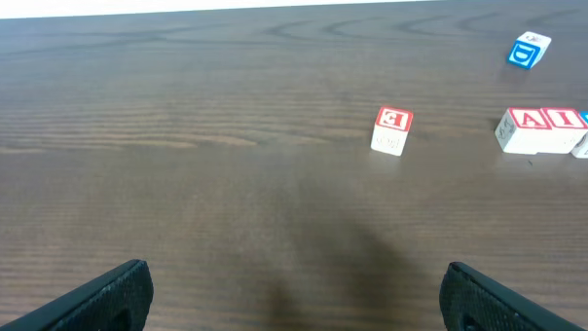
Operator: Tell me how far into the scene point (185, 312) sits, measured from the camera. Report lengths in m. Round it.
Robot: 0.21m
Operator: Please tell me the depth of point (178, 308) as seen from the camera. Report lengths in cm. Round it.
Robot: 21cm
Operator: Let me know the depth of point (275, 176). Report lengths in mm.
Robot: 287mm
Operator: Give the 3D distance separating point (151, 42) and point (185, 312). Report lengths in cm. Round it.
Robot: 41cm
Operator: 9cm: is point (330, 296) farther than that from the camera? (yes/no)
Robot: yes
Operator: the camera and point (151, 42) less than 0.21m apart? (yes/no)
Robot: no
